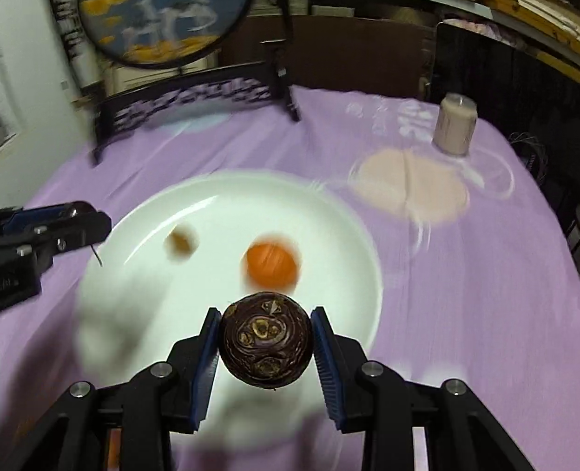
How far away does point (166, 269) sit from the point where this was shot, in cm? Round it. 25
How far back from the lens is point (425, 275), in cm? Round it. 25
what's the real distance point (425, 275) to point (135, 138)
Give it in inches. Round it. 20
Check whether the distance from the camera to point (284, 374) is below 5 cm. no
